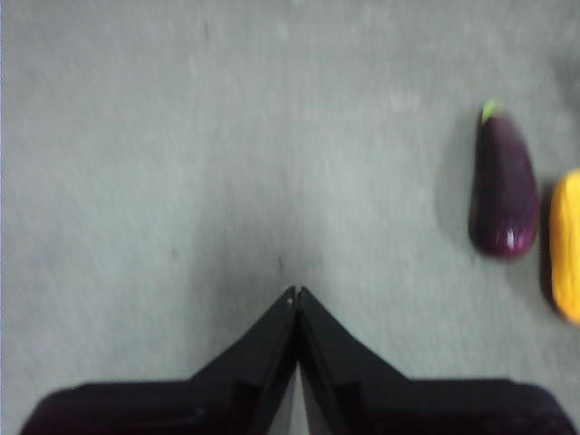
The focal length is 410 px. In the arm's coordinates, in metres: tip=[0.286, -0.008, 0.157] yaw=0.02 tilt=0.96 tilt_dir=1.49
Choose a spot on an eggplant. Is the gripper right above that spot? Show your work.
Eggplant: pixel (503, 186)
Where the gripper would land: (264, 394)
Offset right in the image ≈ 0.180 m
Offset up in the image ≈ 0.153 m
Image right, in the arm's axes = (cos(yaw), sin(yaw)) = (cos(0.02), sin(0.02)) = (1.000, 0.020)
Image up, in the arm's axes = (-sin(yaw), cos(yaw)) = (-0.020, 1.000)
Move = offset right × image right + offset up × image up = 0.180 × (1.000, 0.020) + 0.153 × (-0.020, 1.000) = (0.177, 0.157) m
New position = tip + move = (0.286, -0.008) + (0.177, 0.157) = (0.463, 0.149) m
Length of the move = √(0.177² + 0.157²) = 0.237 m
Lined up (within 0.02 m)? 0.237 ≥ 0.02, so no
